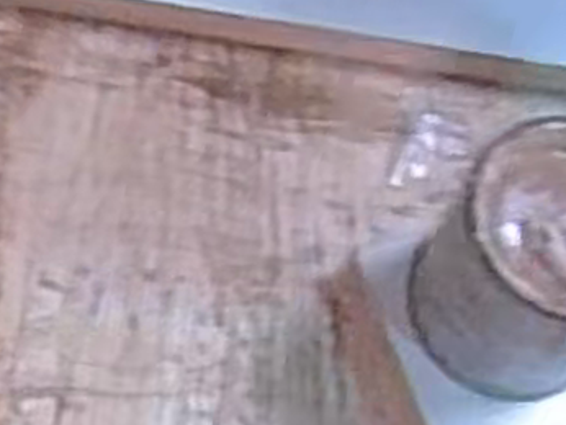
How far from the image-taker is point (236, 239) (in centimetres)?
43.9

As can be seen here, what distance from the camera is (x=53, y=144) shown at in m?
0.443

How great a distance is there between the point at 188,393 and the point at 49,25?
149 millimetres

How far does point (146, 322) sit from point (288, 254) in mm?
57

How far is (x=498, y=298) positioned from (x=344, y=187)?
0.358ft

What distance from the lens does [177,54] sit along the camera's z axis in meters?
0.466

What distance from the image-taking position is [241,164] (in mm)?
451

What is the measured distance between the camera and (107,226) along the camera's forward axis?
0.434 m

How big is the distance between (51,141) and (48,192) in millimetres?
20

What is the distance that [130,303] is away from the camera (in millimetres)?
423

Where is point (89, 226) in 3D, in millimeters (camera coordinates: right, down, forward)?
(-68, 5, 433)

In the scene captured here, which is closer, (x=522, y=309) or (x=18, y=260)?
(x=522, y=309)

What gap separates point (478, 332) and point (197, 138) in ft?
0.441

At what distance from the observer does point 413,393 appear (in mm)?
411

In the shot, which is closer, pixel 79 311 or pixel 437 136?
pixel 79 311

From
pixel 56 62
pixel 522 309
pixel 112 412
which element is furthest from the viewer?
pixel 56 62

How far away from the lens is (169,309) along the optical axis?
1.397 feet

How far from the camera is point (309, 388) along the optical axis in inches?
16.45

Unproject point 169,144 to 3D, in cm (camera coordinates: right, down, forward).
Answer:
(-4.1, -2.4, 44.9)

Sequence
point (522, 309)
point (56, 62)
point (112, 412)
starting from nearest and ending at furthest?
point (522, 309) → point (112, 412) → point (56, 62)

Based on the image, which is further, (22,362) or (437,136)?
(437,136)

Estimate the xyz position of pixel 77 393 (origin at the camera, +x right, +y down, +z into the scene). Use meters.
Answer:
(-0.068, 0.060, 0.407)

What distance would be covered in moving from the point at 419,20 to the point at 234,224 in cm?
10.6
